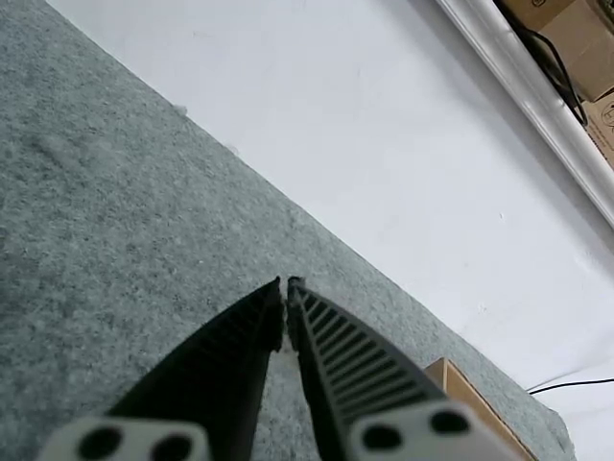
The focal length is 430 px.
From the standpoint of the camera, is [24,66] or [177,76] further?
[177,76]

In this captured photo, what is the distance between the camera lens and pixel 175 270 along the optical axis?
27.7 cm

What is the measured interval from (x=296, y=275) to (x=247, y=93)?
0.179 metres

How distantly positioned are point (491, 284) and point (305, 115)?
32.2 cm

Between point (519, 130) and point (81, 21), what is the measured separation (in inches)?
16.51

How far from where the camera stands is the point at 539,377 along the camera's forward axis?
655 millimetres

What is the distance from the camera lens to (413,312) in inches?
20.98

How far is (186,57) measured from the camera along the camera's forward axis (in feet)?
1.294

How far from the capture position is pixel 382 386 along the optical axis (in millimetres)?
89

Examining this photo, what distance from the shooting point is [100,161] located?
291mm

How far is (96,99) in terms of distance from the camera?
0.332 metres

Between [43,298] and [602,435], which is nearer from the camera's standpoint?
[43,298]

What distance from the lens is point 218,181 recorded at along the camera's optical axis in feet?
1.270

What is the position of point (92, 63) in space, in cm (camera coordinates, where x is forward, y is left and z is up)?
(35.9, 17.7, 13.8)

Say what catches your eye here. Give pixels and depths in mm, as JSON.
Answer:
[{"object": "mat", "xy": [96, 240], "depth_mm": 246}, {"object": "cardboard box", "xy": [460, 384], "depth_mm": 407}]

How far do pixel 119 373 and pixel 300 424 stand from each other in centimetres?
12.2

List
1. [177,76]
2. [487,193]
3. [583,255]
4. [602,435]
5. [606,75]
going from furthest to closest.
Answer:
[602,435]
[583,255]
[487,193]
[177,76]
[606,75]

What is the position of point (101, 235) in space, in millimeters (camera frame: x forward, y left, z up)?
(251, 119, -2)
